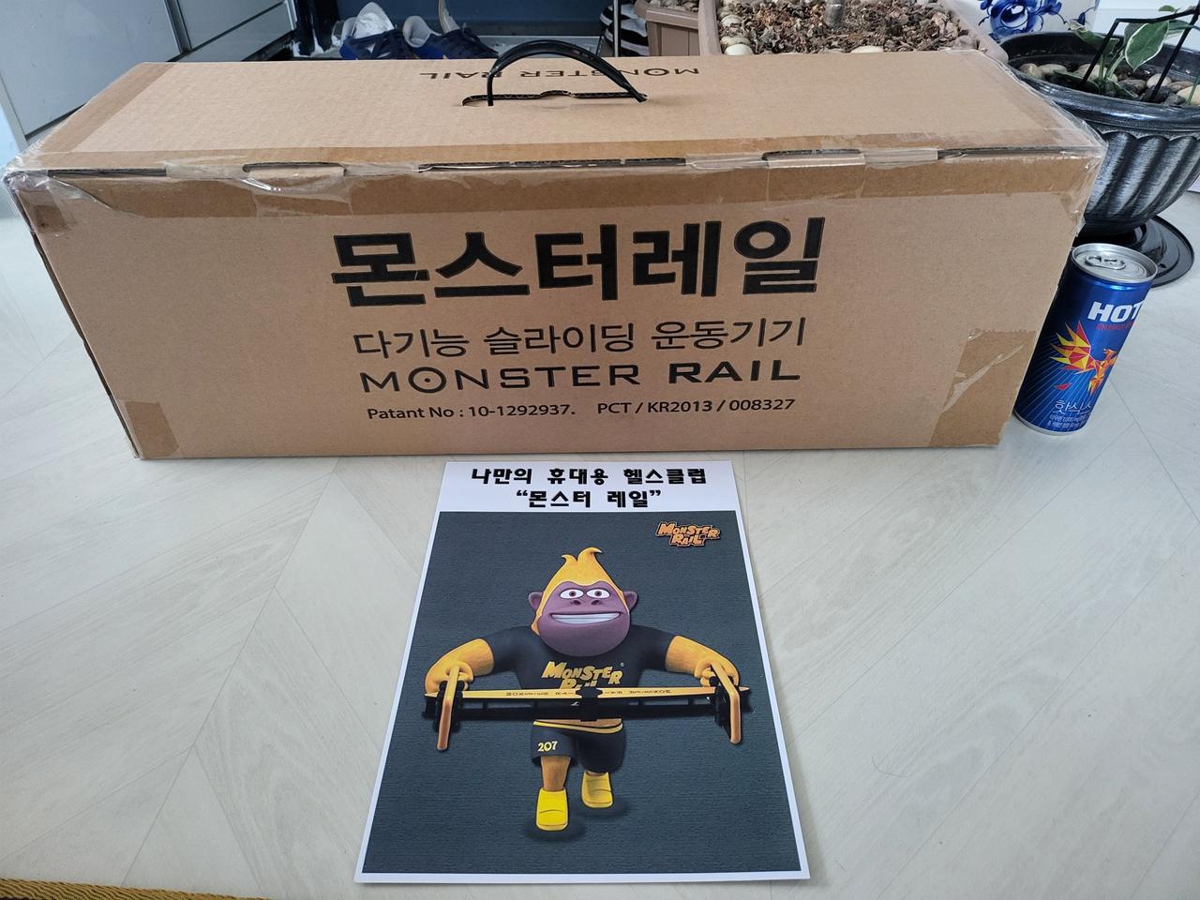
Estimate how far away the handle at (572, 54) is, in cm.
55.6
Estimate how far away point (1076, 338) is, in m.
0.576
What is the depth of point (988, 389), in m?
0.588
